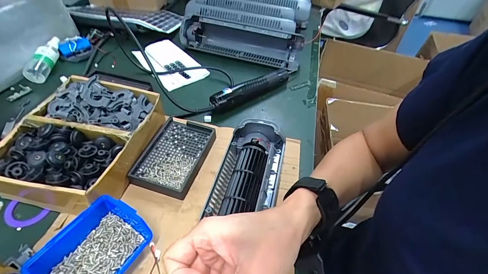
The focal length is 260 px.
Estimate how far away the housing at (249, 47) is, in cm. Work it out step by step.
Edge pixels: (181, 24), (301, 50)
Physical size parallel to the image plane ≈ 34.2 cm
Size in the image = √((301 − 181)² + (50 − 24)²) = 123 px
Depth = focal length × physical size ÷ size in the image = 260 × 34.2 ÷ 123 = 72.3 cm
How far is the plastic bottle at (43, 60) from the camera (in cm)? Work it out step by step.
Edge pixels: (58, 38), (29, 81)
Physical size parallel to the image plane ≈ 11.6 cm
Size in the image = √((58 − 29)² + (81 − 38)²) = 52 px
Depth = focal length × physical size ÷ size in the image = 260 × 11.6 ÷ 52 = 58.0 cm
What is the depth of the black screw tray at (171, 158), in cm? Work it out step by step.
Edge pixels: (190, 122), (153, 191)
Physical size parallel to the image plane ≈ 13.2 cm
Size in the image = √((190 − 153)² + (191 − 122)²) = 78 px
Depth = focal length × physical size ÷ size in the image = 260 × 13.2 ÷ 78 = 44.0 cm
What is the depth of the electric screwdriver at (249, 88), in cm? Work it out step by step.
Edge pixels: (210, 104), (289, 75)
Physical size parallel to the image plane ≈ 18.7 cm
Size in the image = √((289 − 210)² + (104 − 75)²) = 84 px
Depth = focal length × physical size ÷ size in the image = 260 × 18.7 ÷ 84 = 57.9 cm
